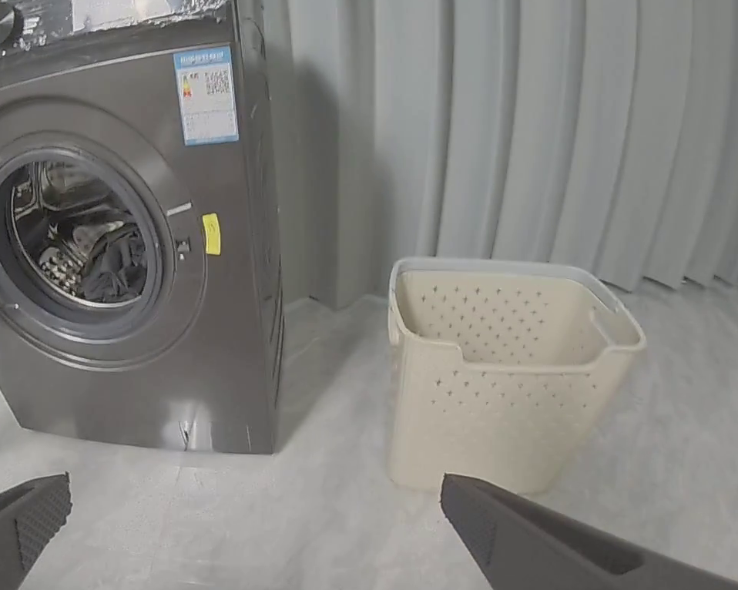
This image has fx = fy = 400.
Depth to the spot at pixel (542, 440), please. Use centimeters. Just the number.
65.0

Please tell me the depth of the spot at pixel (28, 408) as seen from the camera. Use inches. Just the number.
24.7

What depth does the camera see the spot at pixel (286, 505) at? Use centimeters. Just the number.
67.1

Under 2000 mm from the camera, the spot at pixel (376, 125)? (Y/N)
Y.

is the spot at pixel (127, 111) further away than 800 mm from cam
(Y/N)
N.

